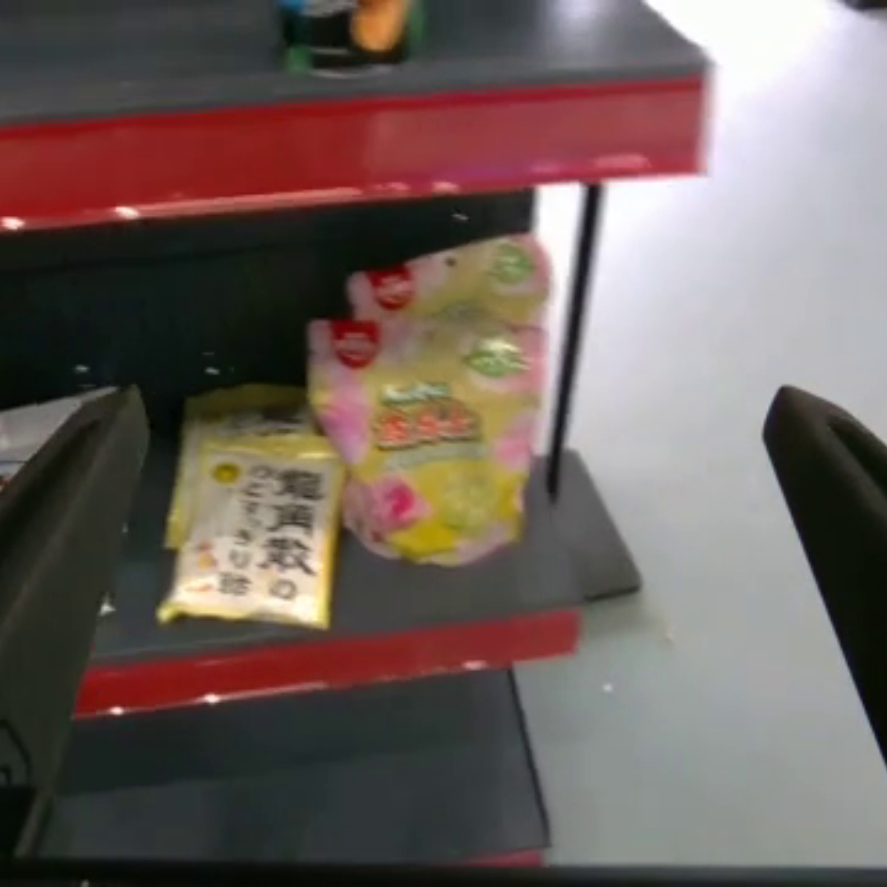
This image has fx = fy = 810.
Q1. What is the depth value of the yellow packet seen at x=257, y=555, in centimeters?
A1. approximately 65.0 centimeters

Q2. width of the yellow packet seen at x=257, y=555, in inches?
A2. approximately 4.7 inches

